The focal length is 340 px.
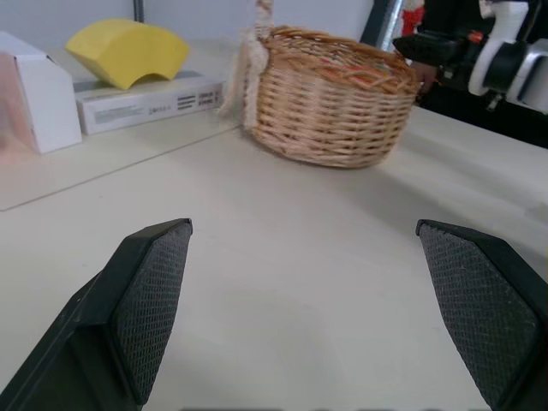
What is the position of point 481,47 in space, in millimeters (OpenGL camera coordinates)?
(195, 150, -315)

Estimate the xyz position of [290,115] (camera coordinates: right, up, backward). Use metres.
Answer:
(0.016, 0.092, -0.339)

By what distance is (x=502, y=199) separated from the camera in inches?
15.01

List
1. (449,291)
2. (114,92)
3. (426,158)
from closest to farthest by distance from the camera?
(449,291) < (114,92) < (426,158)

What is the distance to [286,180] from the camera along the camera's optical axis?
0.33m

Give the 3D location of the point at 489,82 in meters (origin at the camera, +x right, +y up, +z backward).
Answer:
(0.201, 0.116, -0.313)

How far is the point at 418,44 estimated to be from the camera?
0.35 m

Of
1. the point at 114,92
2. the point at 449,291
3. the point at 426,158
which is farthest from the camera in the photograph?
the point at 426,158

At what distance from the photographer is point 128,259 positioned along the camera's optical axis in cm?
7.0

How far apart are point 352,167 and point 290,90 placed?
107 millimetres

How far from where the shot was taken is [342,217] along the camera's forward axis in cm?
29.3

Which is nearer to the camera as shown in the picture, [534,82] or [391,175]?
[534,82]

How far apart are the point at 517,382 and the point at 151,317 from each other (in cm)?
7.3

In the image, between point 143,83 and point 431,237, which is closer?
point 431,237

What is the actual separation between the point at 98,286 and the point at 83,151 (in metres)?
0.30

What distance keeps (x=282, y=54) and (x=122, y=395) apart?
1.038ft

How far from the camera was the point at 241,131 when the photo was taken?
1.348 feet

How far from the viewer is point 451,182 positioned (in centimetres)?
39.5

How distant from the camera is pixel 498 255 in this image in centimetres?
7.1

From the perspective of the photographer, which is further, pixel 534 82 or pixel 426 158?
pixel 426 158

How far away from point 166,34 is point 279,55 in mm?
160

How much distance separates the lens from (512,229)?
0.33m

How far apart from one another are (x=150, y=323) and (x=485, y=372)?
0.237ft
